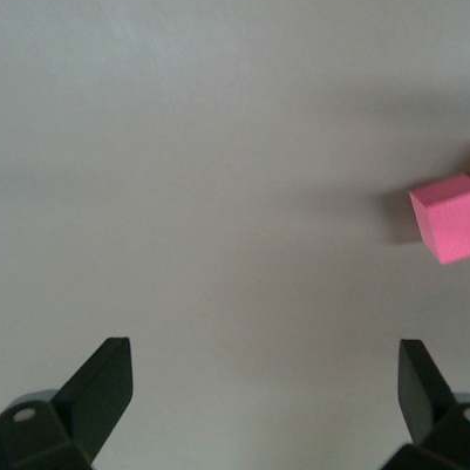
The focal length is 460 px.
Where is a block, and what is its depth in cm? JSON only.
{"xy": [455, 212], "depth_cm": 42.0}
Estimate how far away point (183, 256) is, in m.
0.496
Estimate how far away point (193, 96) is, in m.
0.451
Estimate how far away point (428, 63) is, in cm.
44.4
